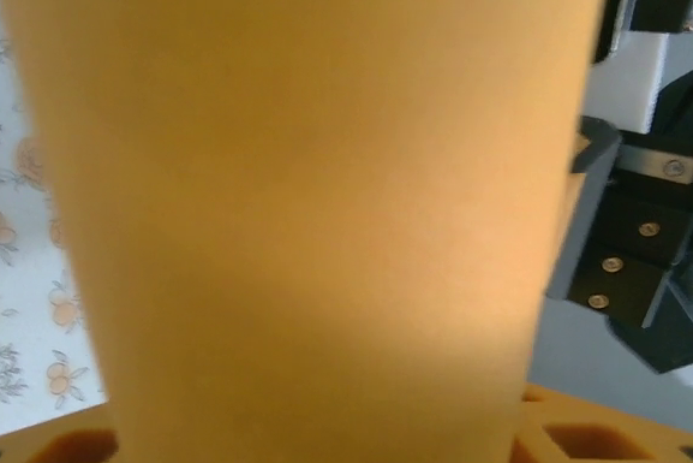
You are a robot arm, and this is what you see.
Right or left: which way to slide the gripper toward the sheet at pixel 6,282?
Left
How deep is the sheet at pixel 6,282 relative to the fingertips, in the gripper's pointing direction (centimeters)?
Roughly 12 cm
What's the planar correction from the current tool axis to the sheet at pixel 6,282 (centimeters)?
16 cm left, then 5 cm down
